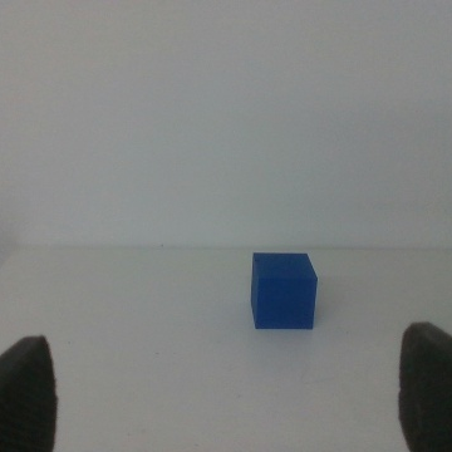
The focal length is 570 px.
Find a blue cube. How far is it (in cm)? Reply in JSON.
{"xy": [284, 276], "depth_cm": 48.2}
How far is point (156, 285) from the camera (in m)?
0.581
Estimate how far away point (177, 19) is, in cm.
56.6
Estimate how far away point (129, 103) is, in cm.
59.9
